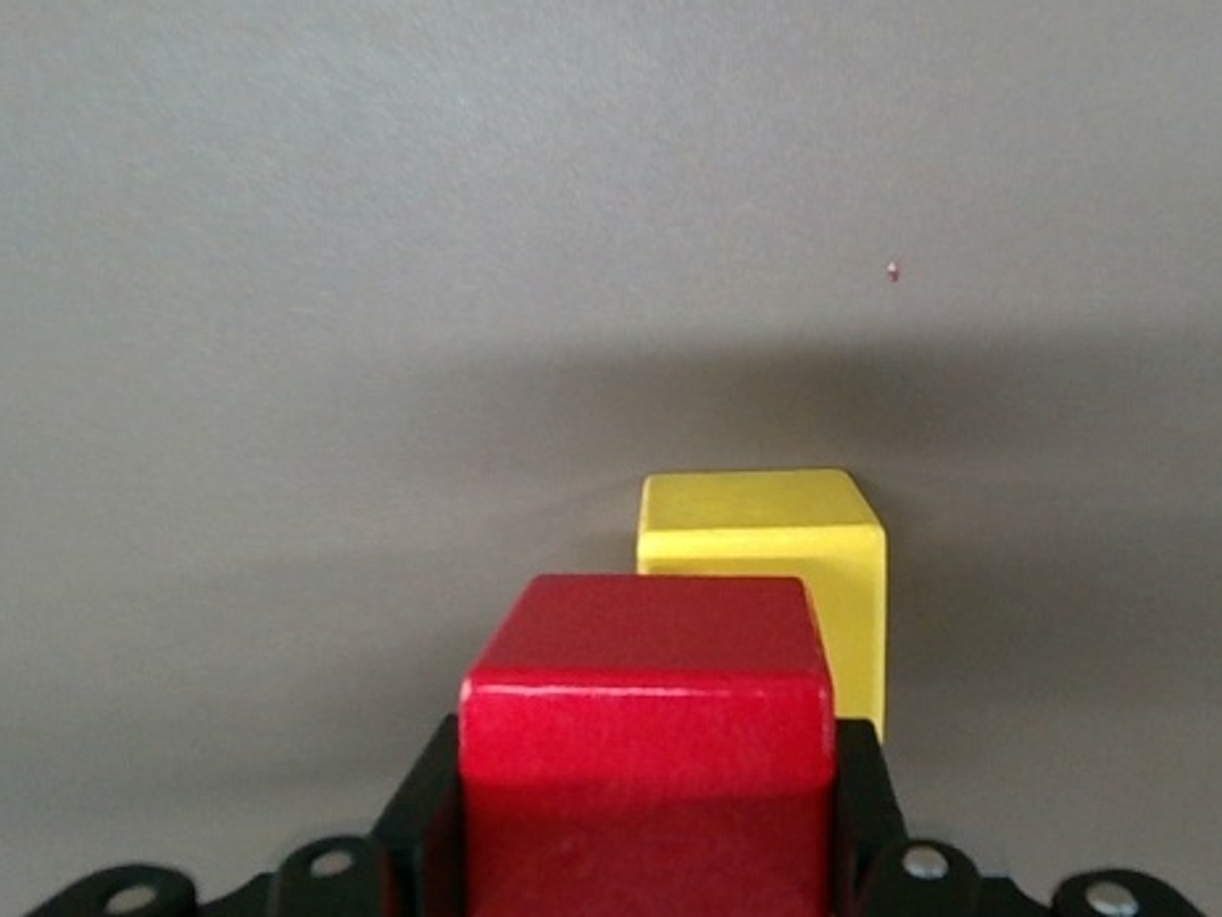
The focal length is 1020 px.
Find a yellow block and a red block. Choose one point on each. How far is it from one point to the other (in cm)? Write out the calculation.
Yellow block: pixel (807, 525), depth: about 20.4 cm
Red block: pixel (643, 715), depth: about 13.9 cm
Gap in the image plane: about 3.2 cm
Depth gap = 20.4 - 13.9 = 6.5 cm
Total distance = sqrt(gap in the image plane^2 + depth gap^2) = sqrt(3.2^2 + 6.5^2) = 7.2 cm
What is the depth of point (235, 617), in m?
0.245
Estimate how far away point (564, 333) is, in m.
0.237
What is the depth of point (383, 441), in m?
0.240
